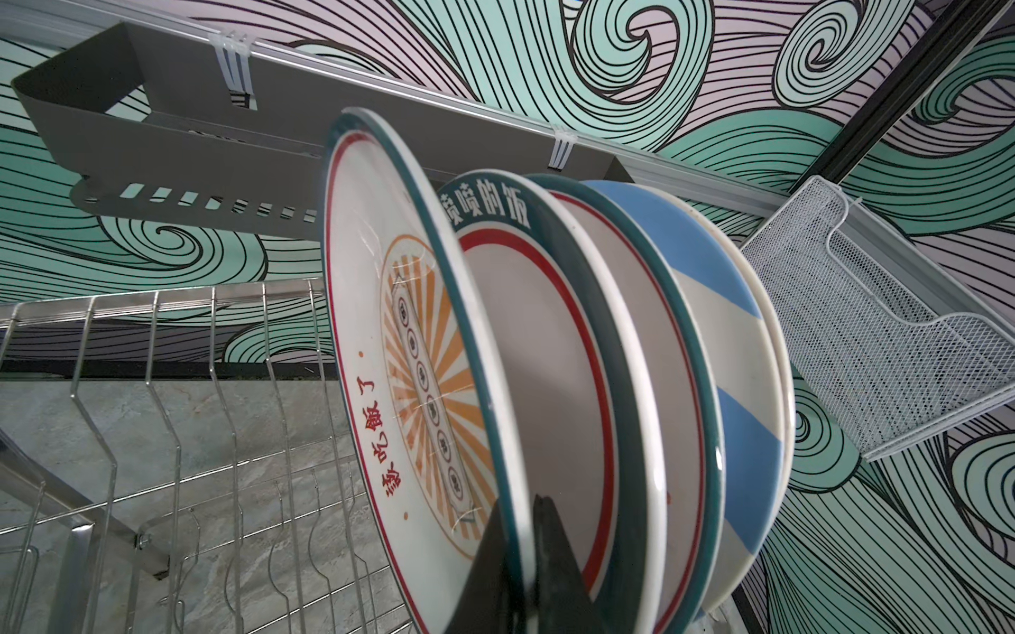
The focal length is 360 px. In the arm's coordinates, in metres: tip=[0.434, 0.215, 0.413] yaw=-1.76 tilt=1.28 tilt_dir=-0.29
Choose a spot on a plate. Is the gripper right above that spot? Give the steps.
Plate: pixel (428, 401)
Going straight down, the gripper lands at: (518, 515)
Gap right in the picture ~ -0.027 m
Gap up in the picture ~ 0.054 m
Picture right, in the arm's axes = (cos(yaw), sin(yaw)) = (cos(-1.76), sin(-1.76)) = (-0.188, -0.982)
Picture up, in the arm's axes = (-sin(yaw), cos(yaw)) = (0.982, -0.188)
Move = gap right * picture right + gap up * picture up = -0.027 * (-0.188, -0.982) + 0.054 * (0.982, -0.188) = (0.058, 0.016) m
Goal = tip + move = (0.434, 0.215) + (0.058, 0.016) = (0.492, 0.231) m
Length of the move = sqrt(0.058**2 + 0.016**2) = 0.060 m
Lined up (within 0.02 m)? 0.060 >= 0.02, so no
